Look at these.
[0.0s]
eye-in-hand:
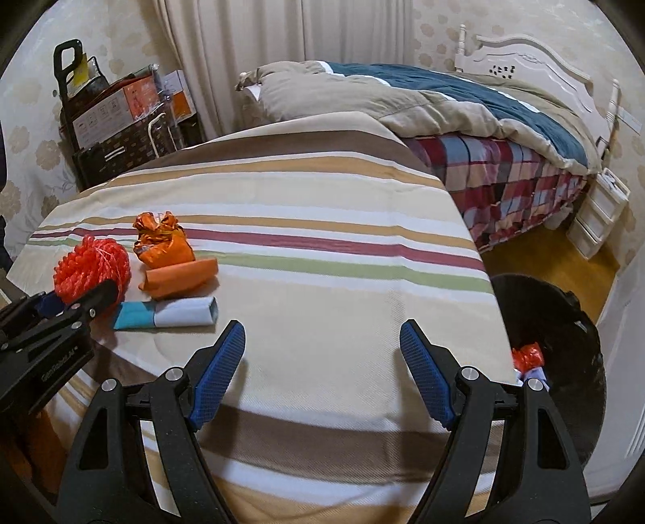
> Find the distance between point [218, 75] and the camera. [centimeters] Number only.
127
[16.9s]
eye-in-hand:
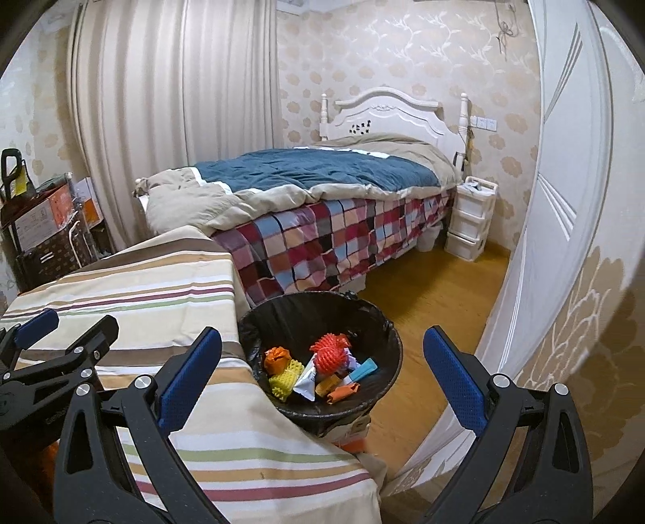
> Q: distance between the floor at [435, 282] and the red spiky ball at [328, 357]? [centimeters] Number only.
123
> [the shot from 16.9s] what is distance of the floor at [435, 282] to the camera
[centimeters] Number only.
142
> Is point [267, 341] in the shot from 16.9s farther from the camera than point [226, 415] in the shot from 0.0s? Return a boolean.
true
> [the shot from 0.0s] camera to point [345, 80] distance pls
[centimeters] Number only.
43
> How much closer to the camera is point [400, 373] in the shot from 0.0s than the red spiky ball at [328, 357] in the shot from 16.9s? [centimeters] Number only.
28
